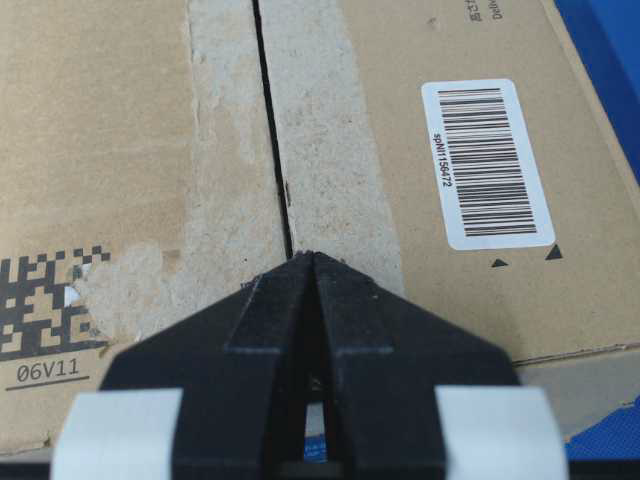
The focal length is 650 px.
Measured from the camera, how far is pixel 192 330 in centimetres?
10.7

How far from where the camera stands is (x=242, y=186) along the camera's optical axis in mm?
183

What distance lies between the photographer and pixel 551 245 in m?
0.167

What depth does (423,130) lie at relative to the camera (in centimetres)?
18.4

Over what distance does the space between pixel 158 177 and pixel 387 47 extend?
8.0cm

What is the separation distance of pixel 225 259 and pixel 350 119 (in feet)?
0.178

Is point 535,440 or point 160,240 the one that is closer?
point 535,440

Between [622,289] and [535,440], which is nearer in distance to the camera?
[535,440]

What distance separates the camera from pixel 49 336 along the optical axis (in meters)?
0.161

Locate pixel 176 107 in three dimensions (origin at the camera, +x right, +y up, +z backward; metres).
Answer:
(-0.042, 0.043, -0.197)

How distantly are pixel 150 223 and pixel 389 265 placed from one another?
6.6 centimetres

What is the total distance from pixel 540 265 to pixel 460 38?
0.078 meters

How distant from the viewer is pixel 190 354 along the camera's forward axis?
0.097 meters

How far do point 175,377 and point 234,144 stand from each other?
11.2cm

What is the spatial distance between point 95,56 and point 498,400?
6.87 inches

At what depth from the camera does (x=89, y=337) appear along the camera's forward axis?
161 mm

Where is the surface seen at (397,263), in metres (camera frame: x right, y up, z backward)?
(0.021, -0.003, -0.165)

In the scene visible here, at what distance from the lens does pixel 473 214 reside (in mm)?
171

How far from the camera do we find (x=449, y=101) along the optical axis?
0.189 m

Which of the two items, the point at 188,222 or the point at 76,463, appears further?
the point at 188,222

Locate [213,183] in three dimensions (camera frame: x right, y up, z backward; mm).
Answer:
(-29, 19, -184)
